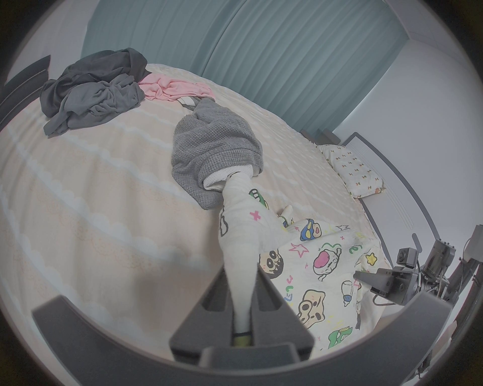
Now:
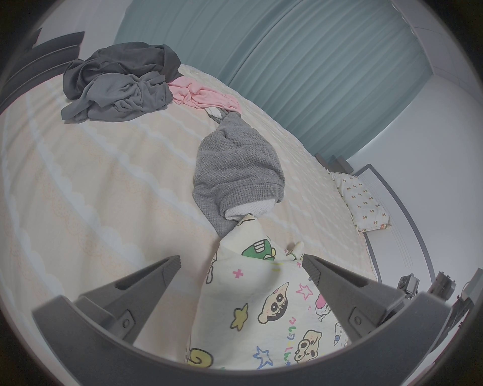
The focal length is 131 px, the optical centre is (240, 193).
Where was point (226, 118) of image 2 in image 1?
[199, 104]
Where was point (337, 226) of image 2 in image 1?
[330, 193]
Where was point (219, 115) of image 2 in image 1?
[193, 103]
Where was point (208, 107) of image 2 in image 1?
[181, 98]
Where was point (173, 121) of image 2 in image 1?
[147, 115]
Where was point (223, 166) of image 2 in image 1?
[196, 141]
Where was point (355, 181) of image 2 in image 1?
[344, 150]
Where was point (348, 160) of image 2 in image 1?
[334, 131]
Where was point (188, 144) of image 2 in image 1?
[163, 132]
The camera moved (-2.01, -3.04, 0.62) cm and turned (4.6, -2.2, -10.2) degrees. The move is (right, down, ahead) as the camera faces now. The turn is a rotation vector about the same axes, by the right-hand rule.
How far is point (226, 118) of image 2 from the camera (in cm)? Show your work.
In image 1: (199, 104)
Lens distortion: too large to triangulate
Depth by eye ≈ 32.0 cm
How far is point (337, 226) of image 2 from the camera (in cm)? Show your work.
In image 1: (330, 193)
Lens distortion: too large to triangulate
Depth by eye ≈ 45.1 cm
